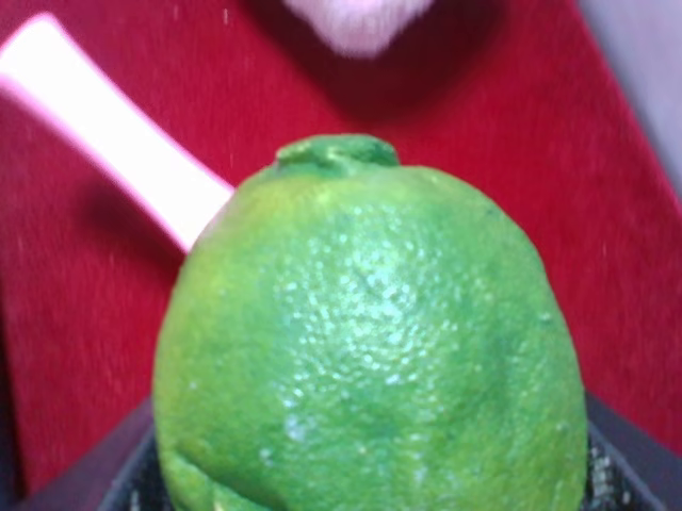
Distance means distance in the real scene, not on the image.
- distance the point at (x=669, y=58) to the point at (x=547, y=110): 5 centimetres
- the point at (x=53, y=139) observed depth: 23 centimetres
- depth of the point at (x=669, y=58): 27 centimetres
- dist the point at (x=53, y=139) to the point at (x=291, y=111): 9 centimetres
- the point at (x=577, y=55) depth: 28 centimetres
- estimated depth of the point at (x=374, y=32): 21 centimetres
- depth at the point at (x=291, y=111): 25 centimetres
